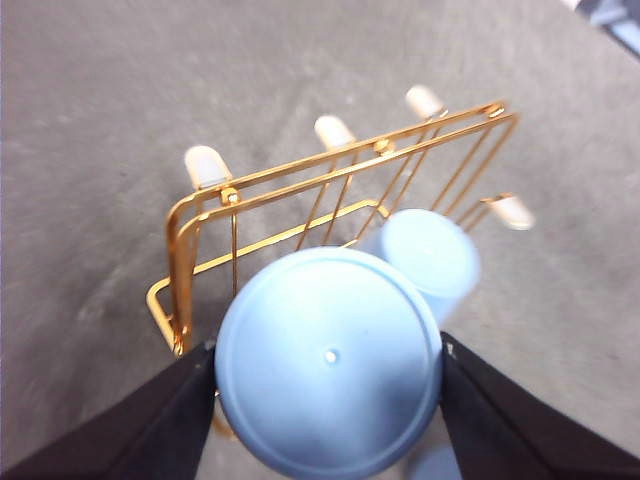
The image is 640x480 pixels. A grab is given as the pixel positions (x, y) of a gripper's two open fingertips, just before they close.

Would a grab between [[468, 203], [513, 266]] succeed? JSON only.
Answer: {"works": true}

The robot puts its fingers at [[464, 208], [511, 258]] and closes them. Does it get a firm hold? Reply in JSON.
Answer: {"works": true}

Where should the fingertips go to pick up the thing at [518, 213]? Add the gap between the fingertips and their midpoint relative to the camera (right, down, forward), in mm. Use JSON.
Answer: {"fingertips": [[456, 207], [514, 260]], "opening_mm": 52, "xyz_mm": [108, -5, 310]}

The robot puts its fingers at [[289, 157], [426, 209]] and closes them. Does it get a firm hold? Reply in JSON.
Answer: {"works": true}

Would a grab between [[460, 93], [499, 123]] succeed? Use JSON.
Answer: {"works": false, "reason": "misses"}

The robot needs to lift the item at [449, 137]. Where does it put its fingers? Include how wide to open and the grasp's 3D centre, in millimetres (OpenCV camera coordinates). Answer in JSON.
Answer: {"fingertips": [[349, 158], [387, 207]], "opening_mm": 39, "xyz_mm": [23, -34, 261]}

